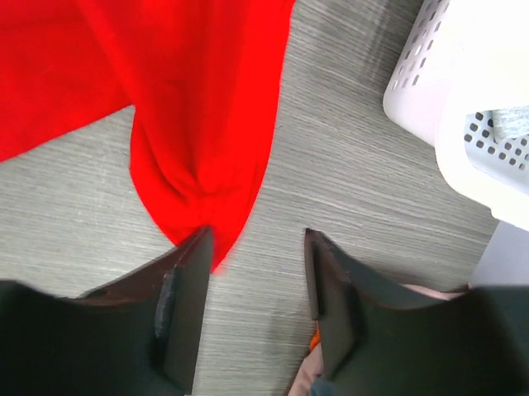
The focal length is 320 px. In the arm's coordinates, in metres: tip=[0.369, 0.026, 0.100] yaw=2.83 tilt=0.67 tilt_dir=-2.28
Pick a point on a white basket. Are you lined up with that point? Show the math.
White basket: pixel (461, 69)
Going straight down, the gripper lands at: (228, 196)
Offset right in the image ≈ 0.081 m
Offset up in the image ≈ 0.074 m
Image right, in the arm's axes = (cos(yaw), sin(yaw)) = (cos(2.83), sin(2.83)) = (-0.952, 0.307)
Image up, in the arm's axes = (-sin(yaw), cos(yaw)) = (-0.307, -0.952)
Move = offset right × image right + offset up × image up = 0.081 × (-0.952, 0.307) + 0.074 × (-0.307, -0.952) = (-0.100, -0.046) m
Target = tip + move = (0.369, 0.026) + (-0.100, -0.046) = (0.269, -0.020) m
Distance to move = √((-0.100)² + (-0.046)²) = 0.110 m
Lined up (within 0.02 m)? 0.110 ≥ 0.02, so no
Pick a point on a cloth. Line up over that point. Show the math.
Cloth: pixel (197, 63)
Going straight down, the gripper lands at: (228, 196)
Offset right in the image ≈ -0.017 m
Offset up in the image ≈ 0.083 m
Image right, in the arm's axes = (cos(yaw), sin(yaw)) = (cos(2.83), sin(2.83)) = (-0.952, 0.307)
Image up, in the arm's axes = (-sin(yaw), cos(yaw)) = (-0.307, -0.952)
Move = offset right × image right + offset up × image up = -0.017 × (-0.952, 0.307) + 0.083 × (-0.307, -0.952) = (-0.009, -0.084) m
Target = tip + move = (0.369, 0.026) + (-0.009, -0.084) = (0.360, -0.058) m
Distance to move = √((-0.009)² + (-0.084)²) = 0.084 m
Lined up already (within 0.02 m)? 0.084 ≥ 0.02, so no
